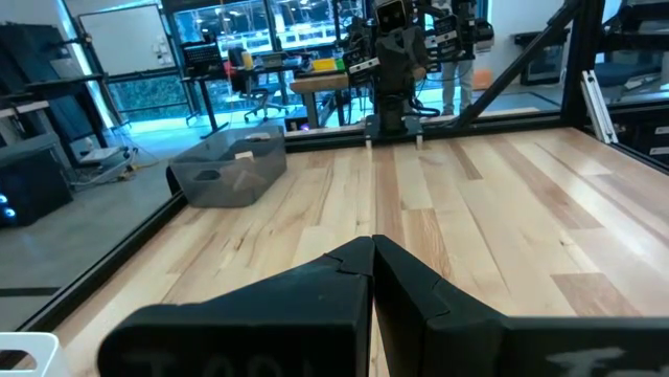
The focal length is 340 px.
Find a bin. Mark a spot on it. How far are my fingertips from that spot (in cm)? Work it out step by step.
Where the fingertips would meet: pixel (369, 251), depth ≈ 11.0 cm
Bin: pixel (226, 171), depth ≈ 52.2 cm
Ahead = object depth - fingertip depth = 52.2 - 11.0 = 41.2 cm
Right of the fingertips ≈ -18.2 cm
Down from the fingertips ≈ -5.1 cm
Total distance = sqrt(ahead^2 + right^2 + down^2) = sqrt(41.2^2 + (-18.2)^2 + (-5.1)^2) = 45.3 cm
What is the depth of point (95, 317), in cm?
34.9
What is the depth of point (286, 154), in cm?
76.4
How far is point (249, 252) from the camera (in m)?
0.426
